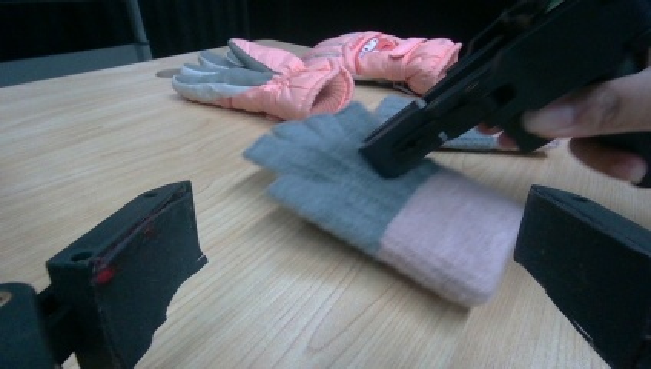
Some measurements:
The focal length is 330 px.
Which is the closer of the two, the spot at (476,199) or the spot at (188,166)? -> The spot at (476,199)
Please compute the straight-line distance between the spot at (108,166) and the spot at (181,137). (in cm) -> 6.3cm
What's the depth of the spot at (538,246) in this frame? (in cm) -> 8.4cm
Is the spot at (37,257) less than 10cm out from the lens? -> No
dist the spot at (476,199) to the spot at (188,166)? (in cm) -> 19.8cm
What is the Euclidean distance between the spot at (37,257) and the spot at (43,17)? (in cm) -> 159.9cm
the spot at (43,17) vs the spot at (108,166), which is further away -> The spot at (43,17)
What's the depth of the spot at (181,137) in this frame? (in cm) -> 28.8cm
